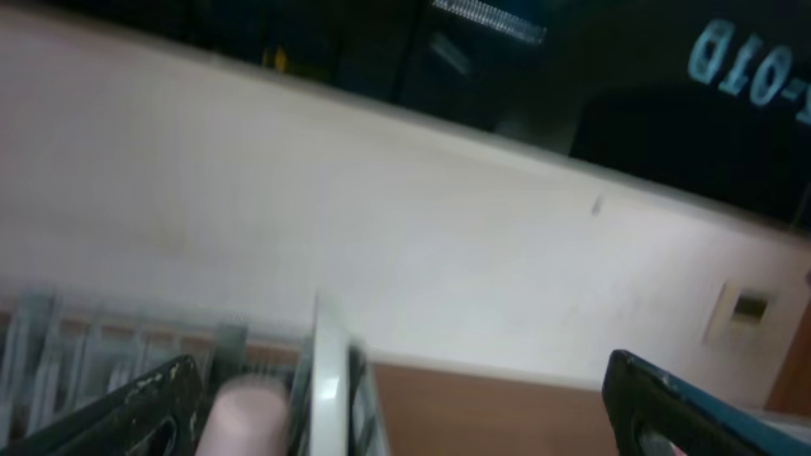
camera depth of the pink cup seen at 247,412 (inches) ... 12.2
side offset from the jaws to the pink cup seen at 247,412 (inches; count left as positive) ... 4.7
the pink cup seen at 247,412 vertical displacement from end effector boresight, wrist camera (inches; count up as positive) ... -7.4
